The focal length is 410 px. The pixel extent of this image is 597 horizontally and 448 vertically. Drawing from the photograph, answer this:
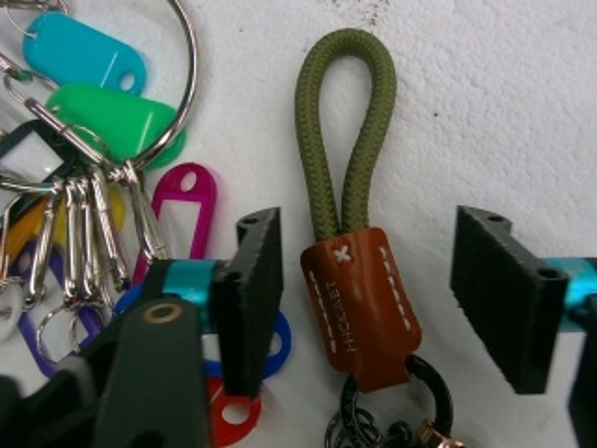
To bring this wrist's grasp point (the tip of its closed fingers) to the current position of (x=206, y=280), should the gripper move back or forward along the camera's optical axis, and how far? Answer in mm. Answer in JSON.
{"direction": "back", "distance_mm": 35}

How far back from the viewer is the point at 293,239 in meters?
0.121

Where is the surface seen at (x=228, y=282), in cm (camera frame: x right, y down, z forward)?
(-1.1, 1.0, 6.8)

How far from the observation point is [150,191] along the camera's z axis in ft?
0.425

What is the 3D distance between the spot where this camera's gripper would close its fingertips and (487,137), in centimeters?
5.0

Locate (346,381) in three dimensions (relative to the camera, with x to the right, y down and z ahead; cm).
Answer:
(1.3, 4.3, 10.9)

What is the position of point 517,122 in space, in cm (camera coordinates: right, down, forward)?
(6.4, -3.0, 11.4)

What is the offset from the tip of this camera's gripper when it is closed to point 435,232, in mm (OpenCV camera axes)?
(22, -4, 1)

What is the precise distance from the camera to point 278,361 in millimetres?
113

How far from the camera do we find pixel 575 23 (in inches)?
4.56

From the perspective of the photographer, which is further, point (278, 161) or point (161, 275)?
point (278, 161)

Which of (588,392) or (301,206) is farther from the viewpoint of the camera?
(301,206)

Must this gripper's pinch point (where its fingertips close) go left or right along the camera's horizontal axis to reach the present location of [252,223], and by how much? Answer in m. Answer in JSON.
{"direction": "left", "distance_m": 0.026}

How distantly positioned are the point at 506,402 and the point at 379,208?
0.062m

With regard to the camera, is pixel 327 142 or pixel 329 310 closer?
pixel 329 310

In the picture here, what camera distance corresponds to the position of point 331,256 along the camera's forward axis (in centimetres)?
10.1

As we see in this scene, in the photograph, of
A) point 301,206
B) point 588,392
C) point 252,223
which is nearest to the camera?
point 588,392

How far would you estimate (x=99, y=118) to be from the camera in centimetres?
13.2

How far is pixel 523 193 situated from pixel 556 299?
57 mm

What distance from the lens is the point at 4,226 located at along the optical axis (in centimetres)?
12.3

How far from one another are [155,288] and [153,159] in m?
0.064

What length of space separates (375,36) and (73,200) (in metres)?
0.104

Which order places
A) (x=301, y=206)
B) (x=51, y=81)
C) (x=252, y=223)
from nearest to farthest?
(x=252, y=223) → (x=301, y=206) → (x=51, y=81)

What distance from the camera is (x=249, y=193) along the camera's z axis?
126 millimetres

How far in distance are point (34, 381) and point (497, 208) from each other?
5.78 inches

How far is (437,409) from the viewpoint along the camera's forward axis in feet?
0.333

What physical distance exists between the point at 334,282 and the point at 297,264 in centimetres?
2.0
